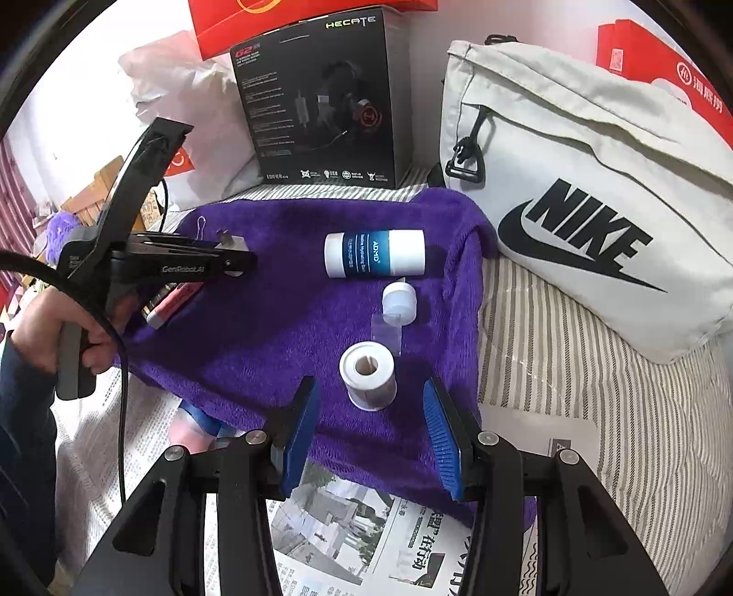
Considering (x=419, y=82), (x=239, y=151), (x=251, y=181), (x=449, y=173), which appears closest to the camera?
(x=449, y=173)

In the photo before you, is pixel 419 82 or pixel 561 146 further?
pixel 419 82

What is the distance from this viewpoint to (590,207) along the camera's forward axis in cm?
14.0

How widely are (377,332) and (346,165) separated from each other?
9.84 inches

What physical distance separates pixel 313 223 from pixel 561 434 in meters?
0.270

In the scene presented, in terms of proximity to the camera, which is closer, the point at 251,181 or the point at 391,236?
the point at 391,236

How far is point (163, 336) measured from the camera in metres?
0.210

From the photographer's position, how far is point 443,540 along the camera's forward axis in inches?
4.28

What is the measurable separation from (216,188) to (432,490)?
0.453 meters

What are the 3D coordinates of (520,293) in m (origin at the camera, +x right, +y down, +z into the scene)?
(0.122, -0.015, 0.210)

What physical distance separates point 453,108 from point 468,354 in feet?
0.673

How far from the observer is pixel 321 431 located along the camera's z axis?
0.498 ft

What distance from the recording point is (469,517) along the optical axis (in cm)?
10.9

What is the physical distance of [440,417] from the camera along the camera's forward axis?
0.091 m

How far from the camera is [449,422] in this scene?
83mm

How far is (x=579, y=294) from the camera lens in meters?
0.181

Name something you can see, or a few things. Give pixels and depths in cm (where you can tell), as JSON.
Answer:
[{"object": "blue-and-white bottle", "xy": [374, 255], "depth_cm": 20.2}, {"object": "white USB adapter", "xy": [400, 298], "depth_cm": 18.2}, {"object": "pale Nike bag", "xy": [596, 206], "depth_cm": 13.7}, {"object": "clear cap", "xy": [390, 330]}, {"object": "white tape roll", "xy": [367, 369], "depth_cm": 15.2}]

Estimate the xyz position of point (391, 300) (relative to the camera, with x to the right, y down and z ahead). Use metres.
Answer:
(0.013, -0.008, 0.183)
